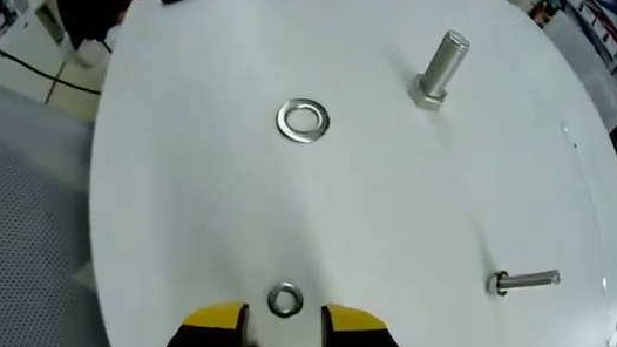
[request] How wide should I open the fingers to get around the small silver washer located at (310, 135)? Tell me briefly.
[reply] Maybe 3.5 cm.
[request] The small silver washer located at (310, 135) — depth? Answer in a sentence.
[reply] That's 15.6 cm.
